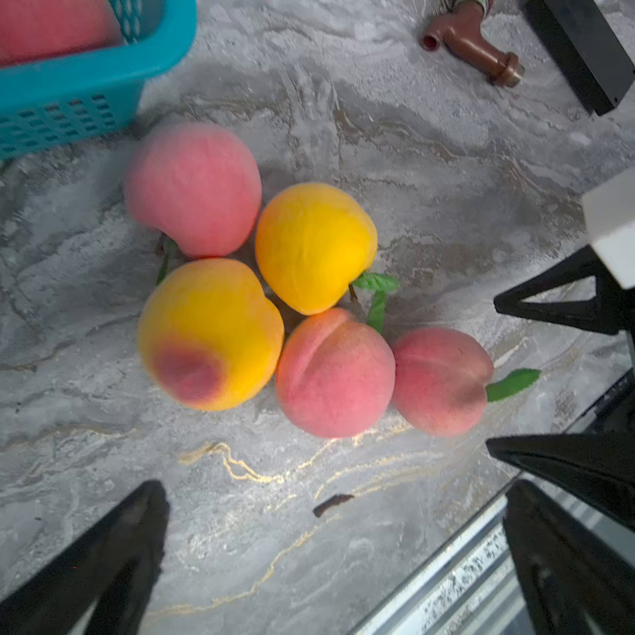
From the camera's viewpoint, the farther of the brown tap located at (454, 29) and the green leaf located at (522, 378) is the brown tap.
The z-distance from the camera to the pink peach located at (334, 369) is 204 mm.
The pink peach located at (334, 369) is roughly 71 mm across.
